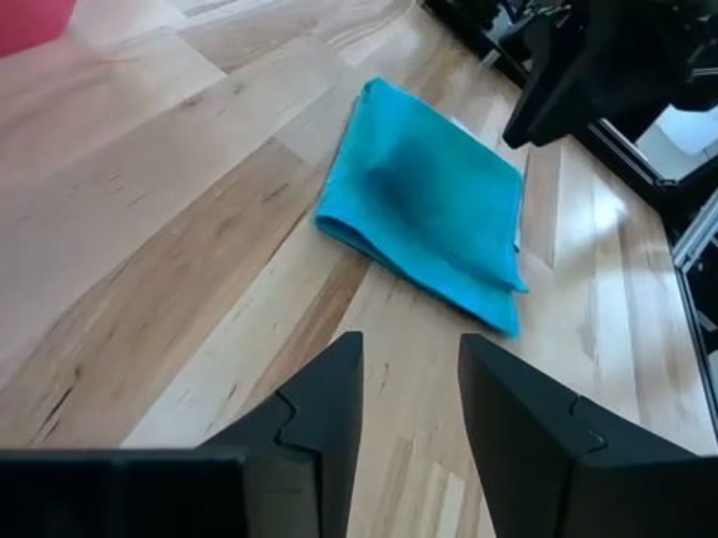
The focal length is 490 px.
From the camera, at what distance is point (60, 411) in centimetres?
15.3

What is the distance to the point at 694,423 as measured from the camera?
1.211 ft

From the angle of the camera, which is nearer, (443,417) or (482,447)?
(482,447)

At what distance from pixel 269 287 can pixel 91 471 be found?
0.625 feet

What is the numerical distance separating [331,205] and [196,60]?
0.118 metres

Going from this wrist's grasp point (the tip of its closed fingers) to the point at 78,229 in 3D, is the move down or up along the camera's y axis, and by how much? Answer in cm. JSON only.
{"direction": "up", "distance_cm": 3.5}

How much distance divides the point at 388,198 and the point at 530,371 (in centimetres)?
23.4

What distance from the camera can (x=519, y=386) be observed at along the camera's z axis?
0.250ft

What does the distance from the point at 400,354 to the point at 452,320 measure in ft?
0.170

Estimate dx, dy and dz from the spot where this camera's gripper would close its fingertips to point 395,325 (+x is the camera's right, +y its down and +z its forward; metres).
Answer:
(0.005, 0.009, 0.145)

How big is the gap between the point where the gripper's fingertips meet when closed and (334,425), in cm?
4.6

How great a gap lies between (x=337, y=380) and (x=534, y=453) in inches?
1.24

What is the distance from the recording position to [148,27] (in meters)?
0.280

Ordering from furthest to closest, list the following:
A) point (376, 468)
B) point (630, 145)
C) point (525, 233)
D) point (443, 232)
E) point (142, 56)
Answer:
1. point (630, 145)
2. point (525, 233)
3. point (443, 232)
4. point (142, 56)
5. point (376, 468)

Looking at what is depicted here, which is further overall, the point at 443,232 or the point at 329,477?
the point at 443,232

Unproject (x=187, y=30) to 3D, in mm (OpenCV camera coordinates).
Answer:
(-104, -145, 298)

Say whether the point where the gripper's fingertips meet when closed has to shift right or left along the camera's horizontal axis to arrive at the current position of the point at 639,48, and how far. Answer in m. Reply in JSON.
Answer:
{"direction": "right", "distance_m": 0.137}

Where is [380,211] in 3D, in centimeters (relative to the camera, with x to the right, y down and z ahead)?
(1.4, -3.5, 29.8)

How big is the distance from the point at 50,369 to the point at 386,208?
0.655ft

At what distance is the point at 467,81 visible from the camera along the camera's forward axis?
0.514m

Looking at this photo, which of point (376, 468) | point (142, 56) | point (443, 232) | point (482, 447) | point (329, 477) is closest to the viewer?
point (329, 477)

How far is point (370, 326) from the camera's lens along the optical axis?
243mm

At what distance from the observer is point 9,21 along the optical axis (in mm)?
206

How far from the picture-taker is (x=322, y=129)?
0.318 meters

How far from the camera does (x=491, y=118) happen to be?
0.491 meters

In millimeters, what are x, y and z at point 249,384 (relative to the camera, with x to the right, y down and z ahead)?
(-43, 46, 191)
